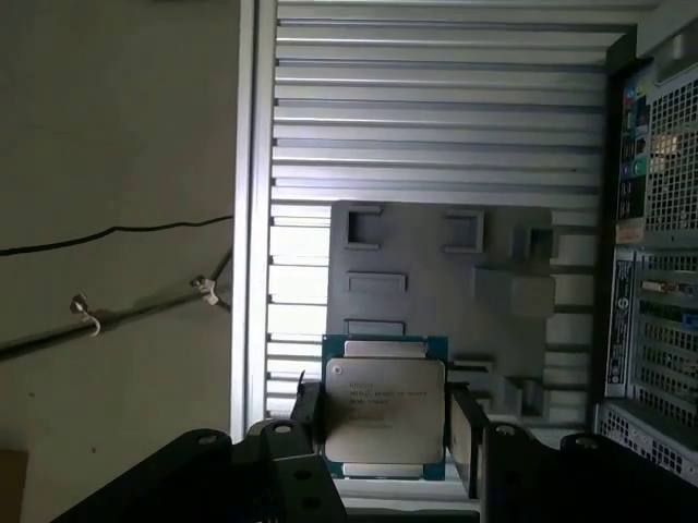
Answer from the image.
camera range to pixel 668,57 = 34.6 cm
camera range to pixel 448,52 = 42.4 cm
camera range to pixel 488,43 = 42.2 cm
camera range to pixel 58,16 = 126.1 cm
